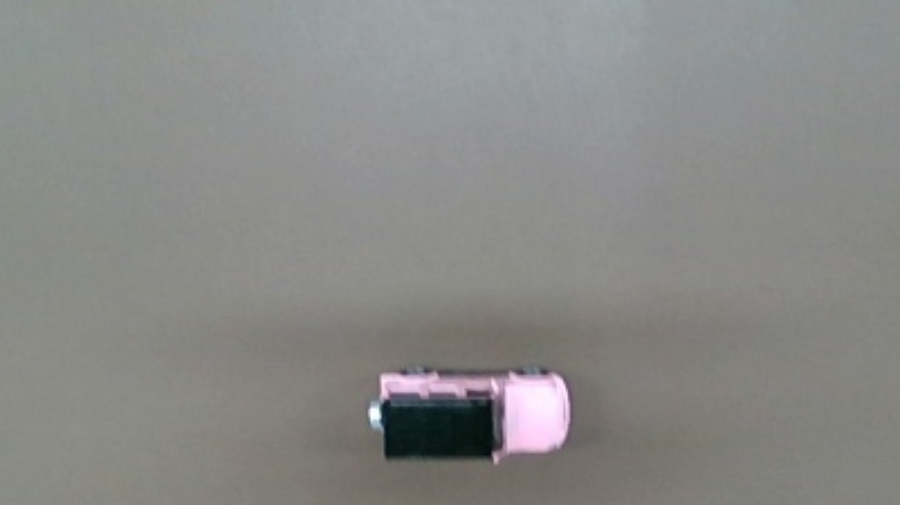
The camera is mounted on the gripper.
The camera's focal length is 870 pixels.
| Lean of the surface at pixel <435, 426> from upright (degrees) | 89 |
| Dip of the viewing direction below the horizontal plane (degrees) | 81 |
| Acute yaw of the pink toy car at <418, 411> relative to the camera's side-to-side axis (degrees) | 0 |
